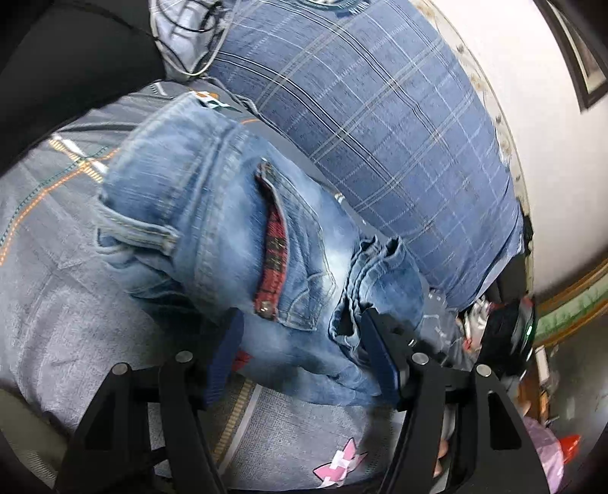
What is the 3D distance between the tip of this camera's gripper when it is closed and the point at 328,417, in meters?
0.143

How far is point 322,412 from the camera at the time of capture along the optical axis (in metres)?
0.186

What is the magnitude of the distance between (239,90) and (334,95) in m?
0.171

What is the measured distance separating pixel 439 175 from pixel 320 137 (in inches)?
11.01

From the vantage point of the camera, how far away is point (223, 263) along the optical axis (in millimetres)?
117

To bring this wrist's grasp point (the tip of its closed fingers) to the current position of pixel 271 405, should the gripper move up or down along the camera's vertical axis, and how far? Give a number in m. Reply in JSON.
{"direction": "down", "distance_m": 0.089}

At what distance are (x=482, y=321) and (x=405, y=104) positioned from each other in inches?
30.02

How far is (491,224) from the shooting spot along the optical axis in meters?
0.525

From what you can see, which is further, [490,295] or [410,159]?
[490,295]

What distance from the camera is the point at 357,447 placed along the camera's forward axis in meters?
0.189

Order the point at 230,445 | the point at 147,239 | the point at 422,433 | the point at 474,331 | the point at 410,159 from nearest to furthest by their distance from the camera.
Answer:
the point at 422,433 → the point at 147,239 → the point at 230,445 → the point at 410,159 → the point at 474,331

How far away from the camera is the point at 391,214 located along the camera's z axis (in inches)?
19.39

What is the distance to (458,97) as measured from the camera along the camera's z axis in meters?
0.344

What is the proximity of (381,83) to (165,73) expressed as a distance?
0.365m

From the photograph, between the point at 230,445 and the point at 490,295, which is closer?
the point at 230,445

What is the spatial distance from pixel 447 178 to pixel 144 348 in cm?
59.1

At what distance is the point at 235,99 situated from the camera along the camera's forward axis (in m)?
0.346

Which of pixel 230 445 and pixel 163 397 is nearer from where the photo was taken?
pixel 163 397

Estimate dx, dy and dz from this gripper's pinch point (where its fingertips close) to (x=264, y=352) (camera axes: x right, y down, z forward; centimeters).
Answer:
(-2.2, 2.4, -0.4)

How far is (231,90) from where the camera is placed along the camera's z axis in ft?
1.117

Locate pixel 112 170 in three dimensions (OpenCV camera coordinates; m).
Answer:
(-0.086, -0.037, 0.076)

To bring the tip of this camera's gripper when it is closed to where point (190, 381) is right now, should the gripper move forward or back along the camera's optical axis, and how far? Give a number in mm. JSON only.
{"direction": "back", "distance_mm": 67}

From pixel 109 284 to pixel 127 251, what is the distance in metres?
0.036

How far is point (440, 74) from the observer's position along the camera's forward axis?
315 millimetres

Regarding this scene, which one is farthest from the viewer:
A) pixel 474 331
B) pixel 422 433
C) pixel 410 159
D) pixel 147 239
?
pixel 474 331

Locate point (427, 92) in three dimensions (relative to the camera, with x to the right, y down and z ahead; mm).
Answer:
(252, -320, 339)

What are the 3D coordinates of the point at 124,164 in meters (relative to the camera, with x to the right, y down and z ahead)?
(-0.081, -0.040, 0.079)
